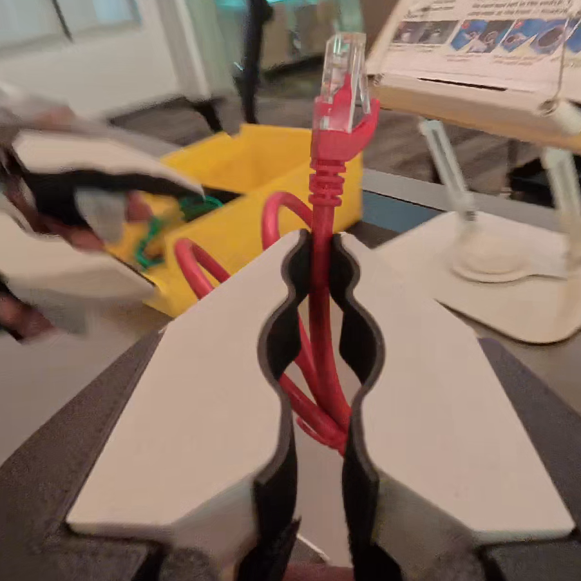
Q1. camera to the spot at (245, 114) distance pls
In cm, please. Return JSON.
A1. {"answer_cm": 160.3}

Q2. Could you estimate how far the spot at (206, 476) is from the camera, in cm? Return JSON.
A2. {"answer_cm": 7.1}

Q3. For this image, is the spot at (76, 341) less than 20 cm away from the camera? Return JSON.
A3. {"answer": false}

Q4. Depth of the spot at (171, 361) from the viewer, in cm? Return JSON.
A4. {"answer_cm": 9.0}

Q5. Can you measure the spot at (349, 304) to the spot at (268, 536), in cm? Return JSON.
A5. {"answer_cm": 4.6}

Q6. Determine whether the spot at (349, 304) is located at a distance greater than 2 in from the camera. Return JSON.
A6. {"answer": true}

